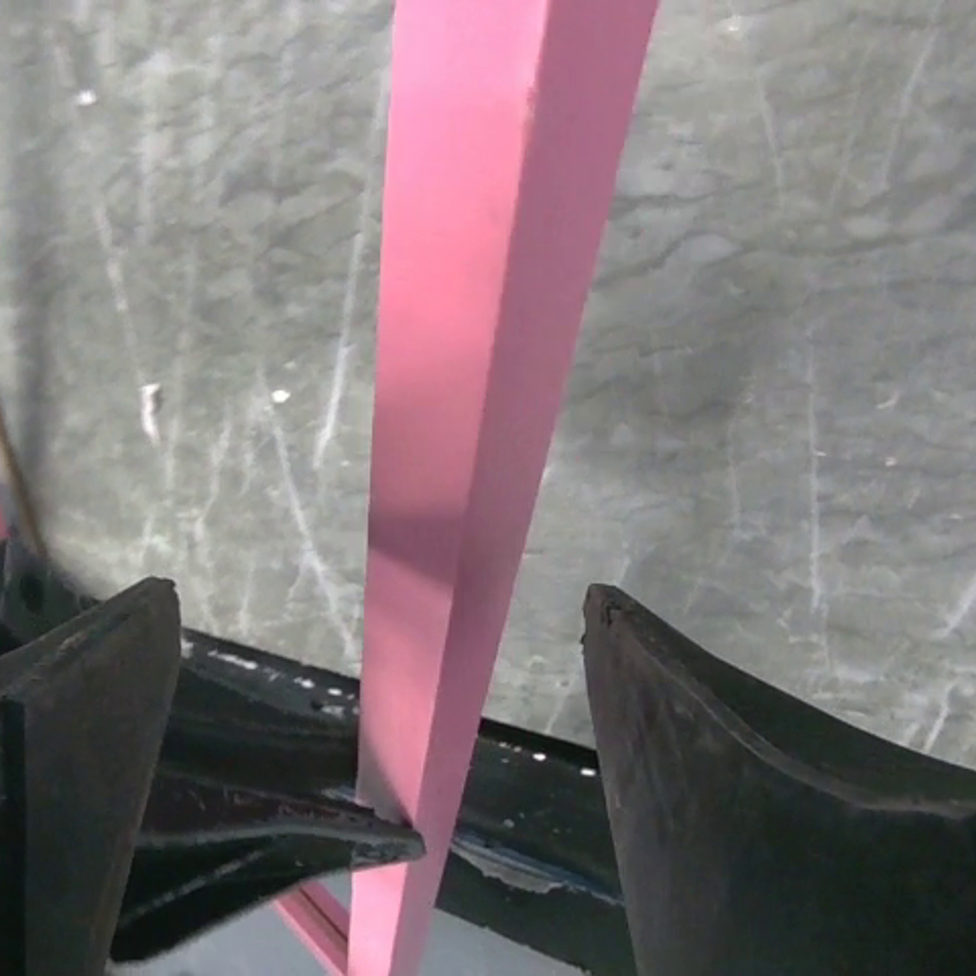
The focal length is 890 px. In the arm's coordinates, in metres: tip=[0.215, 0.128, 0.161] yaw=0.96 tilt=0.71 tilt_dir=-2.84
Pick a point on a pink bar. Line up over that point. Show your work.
Pink bar: pixel (513, 70)
Going straight down, the gripper lands at: (422, 560)
Error right in the image ≈ 0.021 m
Error up in the image ≈ 0.081 m
Image right, in the arm's axes = (cos(yaw), sin(yaw)) = (cos(0.96), sin(0.96)) = (0.574, 0.819)
Image up, in the arm's axes = (-sin(yaw), cos(yaw)) = (-0.819, 0.574)
Move = error right · image right + error up · image up = 0.021 · (0.574, 0.819) + 0.081 · (-0.819, 0.574) = (-0.054, 0.064) m
New position = tip + move = (0.215, 0.128) + (-0.054, 0.064) = (0.161, 0.192) m
Length of the move = √((-0.054)² + 0.064²) = 0.084 m
Lined up before moving (within 0.02 m)? 0.084 ≥ 0.02, so no
